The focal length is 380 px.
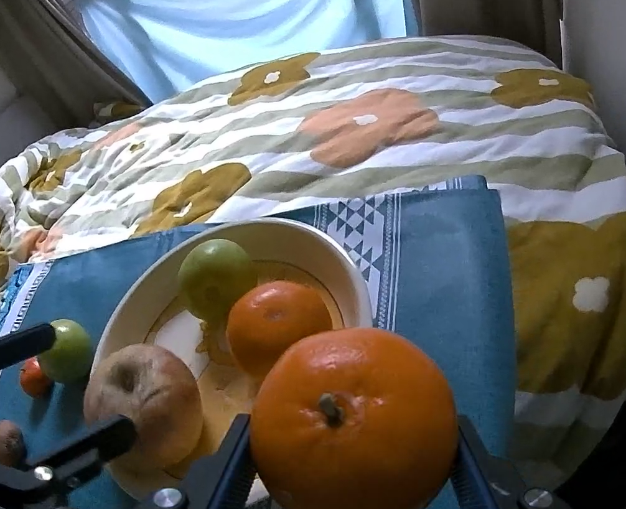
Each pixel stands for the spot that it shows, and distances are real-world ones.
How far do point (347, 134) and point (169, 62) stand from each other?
1.179 m

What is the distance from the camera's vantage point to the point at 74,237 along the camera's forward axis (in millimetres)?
895

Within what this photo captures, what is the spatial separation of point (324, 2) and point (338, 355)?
1.490 meters

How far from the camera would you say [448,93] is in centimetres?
73.8

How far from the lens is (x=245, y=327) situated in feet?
0.629

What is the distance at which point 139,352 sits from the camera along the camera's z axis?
18.9 centimetres

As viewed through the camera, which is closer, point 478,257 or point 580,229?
point 478,257

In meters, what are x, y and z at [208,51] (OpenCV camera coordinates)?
(-0.443, -0.863, 1.397)

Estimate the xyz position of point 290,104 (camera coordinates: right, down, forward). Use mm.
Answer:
(-59, -371, 893)

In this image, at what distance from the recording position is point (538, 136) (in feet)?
1.794

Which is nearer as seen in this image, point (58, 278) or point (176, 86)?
point (58, 278)

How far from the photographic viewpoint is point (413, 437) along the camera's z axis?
0.079 metres

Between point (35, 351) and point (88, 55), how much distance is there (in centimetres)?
169.2

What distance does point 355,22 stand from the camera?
125.8 cm

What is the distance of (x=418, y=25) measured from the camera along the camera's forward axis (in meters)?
1.134

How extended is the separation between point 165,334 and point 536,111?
703 mm

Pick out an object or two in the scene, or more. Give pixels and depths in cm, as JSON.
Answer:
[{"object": "large orange", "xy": [353, 430], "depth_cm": 7.8}]

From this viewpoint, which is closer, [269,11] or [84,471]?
[84,471]
